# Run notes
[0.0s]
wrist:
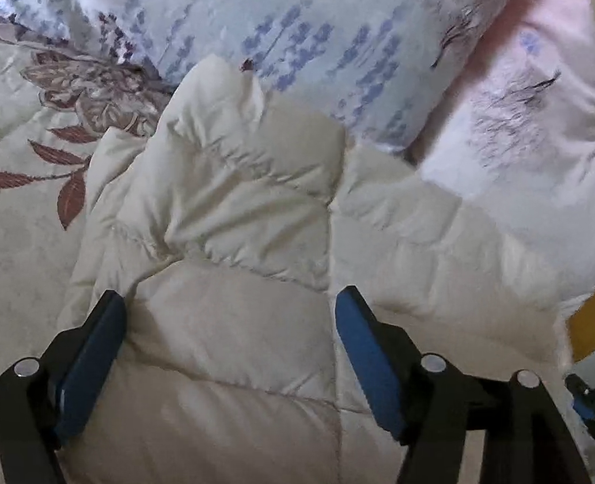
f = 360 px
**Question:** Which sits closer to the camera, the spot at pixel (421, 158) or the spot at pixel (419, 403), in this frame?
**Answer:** In the depth comparison of the spot at pixel (421, 158) and the spot at pixel (419, 403), the closer one is the spot at pixel (419, 403).

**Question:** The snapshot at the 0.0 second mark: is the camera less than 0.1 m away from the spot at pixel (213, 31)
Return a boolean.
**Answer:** false

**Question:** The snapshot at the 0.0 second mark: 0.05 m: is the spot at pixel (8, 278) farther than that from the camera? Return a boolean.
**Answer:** true

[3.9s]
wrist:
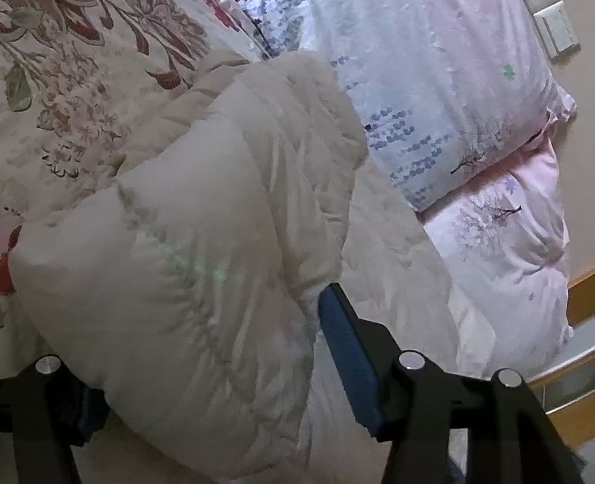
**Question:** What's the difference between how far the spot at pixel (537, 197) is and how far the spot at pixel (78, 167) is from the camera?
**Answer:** The depth gap between the spot at pixel (78, 167) and the farther spot at pixel (537, 197) is 0.382 m.

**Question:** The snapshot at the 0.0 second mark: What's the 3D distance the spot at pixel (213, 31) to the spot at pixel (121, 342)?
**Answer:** Measured in 3D, the distance from the spot at pixel (213, 31) to the spot at pixel (121, 342) is 0.201 m.

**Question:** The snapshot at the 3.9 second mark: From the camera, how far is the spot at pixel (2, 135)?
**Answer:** The spot at pixel (2, 135) lies at roughly 0.085 m from the camera.

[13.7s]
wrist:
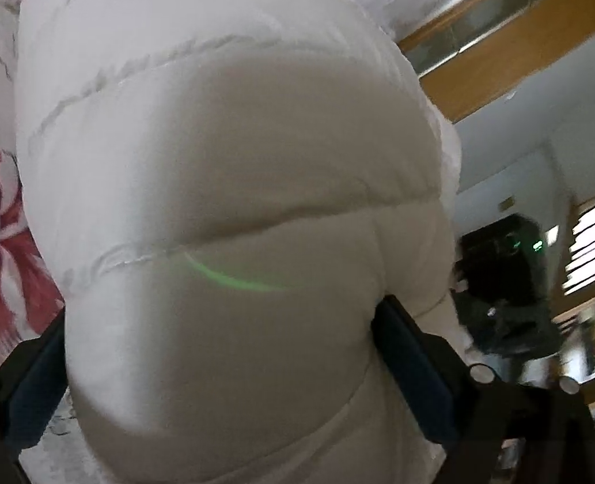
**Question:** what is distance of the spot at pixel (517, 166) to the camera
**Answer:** The estimated depth of the spot at pixel (517, 166) from the camera is 2.634 m.

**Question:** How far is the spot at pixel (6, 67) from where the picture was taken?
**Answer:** The spot at pixel (6, 67) has a depth from the camera of 0.113 m.

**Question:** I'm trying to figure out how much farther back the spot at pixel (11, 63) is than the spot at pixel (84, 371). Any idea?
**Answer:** With the spot at pixel (84, 371) set to zero depth, the spot at pixel (11, 63) sits at 0.043 m.

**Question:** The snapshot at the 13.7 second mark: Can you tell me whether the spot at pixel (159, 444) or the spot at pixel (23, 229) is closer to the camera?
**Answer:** Comparing the spot at pixel (159, 444) and the spot at pixel (23, 229), the smaller distance from the camera belongs to the spot at pixel (159, 444).

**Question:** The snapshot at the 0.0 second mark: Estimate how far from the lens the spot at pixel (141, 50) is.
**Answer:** Looking through the camera, the spot at pixel (141, 50) is about 0.206 m away.

